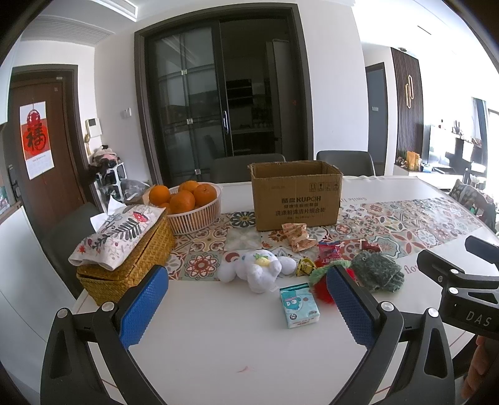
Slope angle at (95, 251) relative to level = 37°
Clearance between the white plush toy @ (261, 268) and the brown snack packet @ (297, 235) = 2.2 inches
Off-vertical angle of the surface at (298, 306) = 89°
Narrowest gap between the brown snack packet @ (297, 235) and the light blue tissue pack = 4.8 inches
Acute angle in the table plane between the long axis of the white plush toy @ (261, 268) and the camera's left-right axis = 4°
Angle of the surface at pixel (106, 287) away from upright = 3°
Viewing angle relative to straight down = 64°
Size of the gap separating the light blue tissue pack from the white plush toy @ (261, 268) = 0.6 inches
